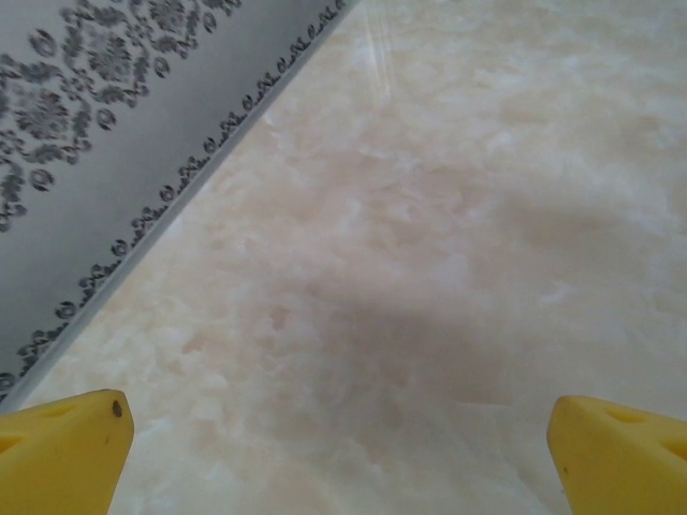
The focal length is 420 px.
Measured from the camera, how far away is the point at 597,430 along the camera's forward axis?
0.256ft

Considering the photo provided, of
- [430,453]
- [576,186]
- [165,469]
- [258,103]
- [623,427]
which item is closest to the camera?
[623,427]

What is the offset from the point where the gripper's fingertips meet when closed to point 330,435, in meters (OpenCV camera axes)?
(-0.004, 0.042, 0.091)

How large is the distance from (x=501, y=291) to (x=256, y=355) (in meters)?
0.125

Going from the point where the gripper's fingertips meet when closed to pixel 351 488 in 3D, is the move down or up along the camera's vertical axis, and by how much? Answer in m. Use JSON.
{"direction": "down", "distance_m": 0.059}

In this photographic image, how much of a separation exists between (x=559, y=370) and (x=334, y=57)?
0.284 m

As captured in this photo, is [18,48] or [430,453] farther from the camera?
[18,48]

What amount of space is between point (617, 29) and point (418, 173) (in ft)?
0.587

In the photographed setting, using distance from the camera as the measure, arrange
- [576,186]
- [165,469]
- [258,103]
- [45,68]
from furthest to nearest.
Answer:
[258,103] → [45,68] → [576,186] → [165,469]

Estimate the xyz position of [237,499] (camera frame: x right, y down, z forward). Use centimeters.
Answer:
(-4.2, 10.2, 17.8)

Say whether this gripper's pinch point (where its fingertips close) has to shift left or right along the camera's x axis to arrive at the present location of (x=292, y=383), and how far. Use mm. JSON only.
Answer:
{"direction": "left", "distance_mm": 22}

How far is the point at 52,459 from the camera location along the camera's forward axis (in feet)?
0.231

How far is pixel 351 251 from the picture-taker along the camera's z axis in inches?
9.25

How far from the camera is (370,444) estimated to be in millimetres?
179

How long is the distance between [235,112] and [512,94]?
243 millimetres

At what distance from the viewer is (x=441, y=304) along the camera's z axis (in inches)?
8.10

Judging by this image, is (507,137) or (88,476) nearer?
(88,476)

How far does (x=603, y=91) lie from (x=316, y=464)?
269 mm

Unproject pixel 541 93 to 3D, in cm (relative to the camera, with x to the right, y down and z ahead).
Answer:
(13.1, -10.7, 26.8)

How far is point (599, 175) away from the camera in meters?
0.225

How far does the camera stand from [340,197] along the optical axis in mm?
258

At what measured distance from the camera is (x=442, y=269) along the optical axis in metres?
0.216

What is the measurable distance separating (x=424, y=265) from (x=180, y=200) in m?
0.238

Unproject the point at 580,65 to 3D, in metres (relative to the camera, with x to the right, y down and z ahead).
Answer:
(0.160, -0.128, 0.273)

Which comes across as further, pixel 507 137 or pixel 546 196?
pixel 507 137

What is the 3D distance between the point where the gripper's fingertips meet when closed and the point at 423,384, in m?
0.103

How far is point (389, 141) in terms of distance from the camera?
275 mm
